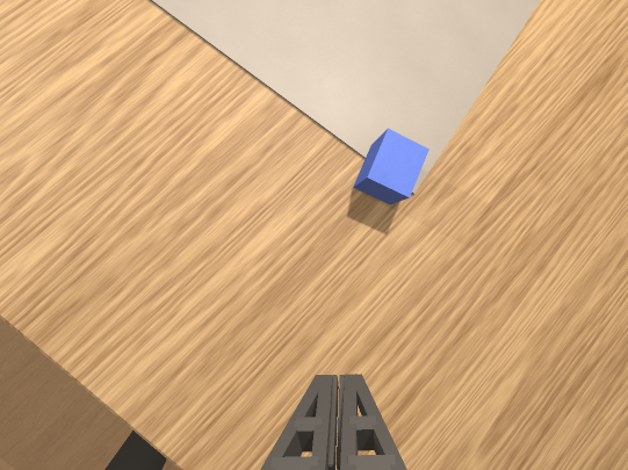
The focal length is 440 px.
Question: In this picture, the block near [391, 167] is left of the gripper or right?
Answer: Right

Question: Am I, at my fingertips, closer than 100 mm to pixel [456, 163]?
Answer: No

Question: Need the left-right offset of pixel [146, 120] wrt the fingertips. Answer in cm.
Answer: Left 11.6 cm

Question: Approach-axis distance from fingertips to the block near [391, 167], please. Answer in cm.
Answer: Around 13.7 cm

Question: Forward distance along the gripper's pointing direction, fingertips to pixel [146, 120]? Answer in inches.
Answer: Around 6.5 in

